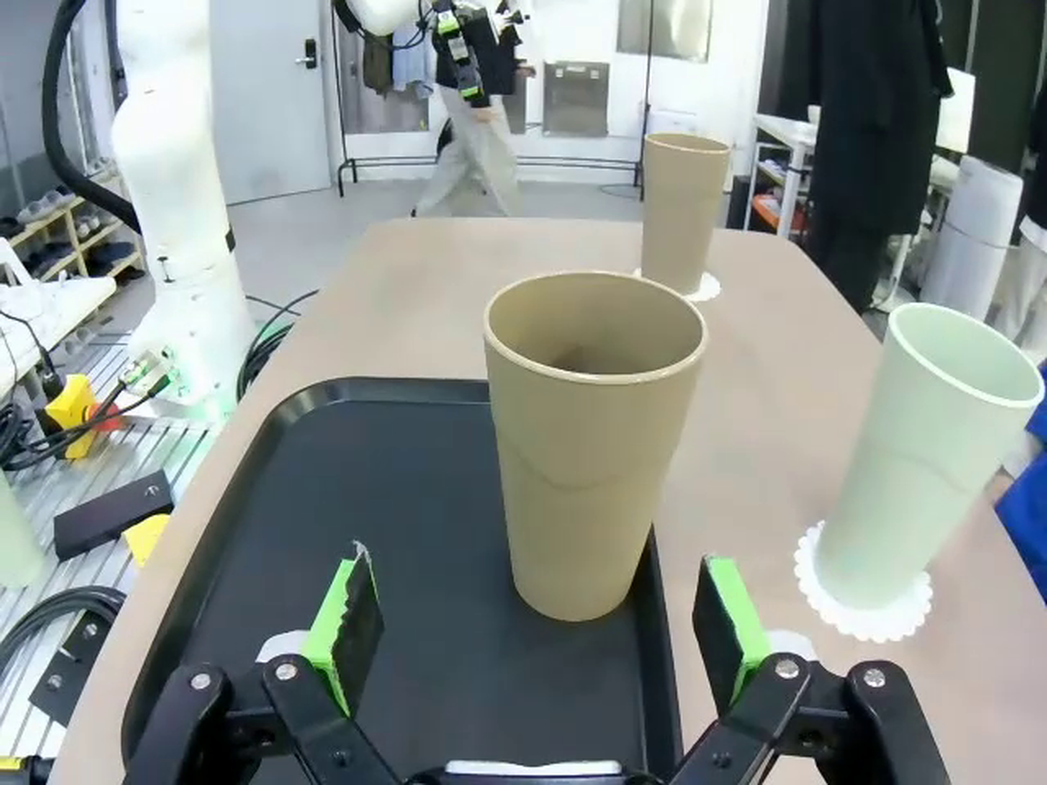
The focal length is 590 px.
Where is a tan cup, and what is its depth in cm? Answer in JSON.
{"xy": [593, 442], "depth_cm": 20.2}
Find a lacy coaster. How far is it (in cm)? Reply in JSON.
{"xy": [862, 609], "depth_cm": 28.7}
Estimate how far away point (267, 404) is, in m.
0.428
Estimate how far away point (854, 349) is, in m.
0.522
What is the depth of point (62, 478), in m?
0.550
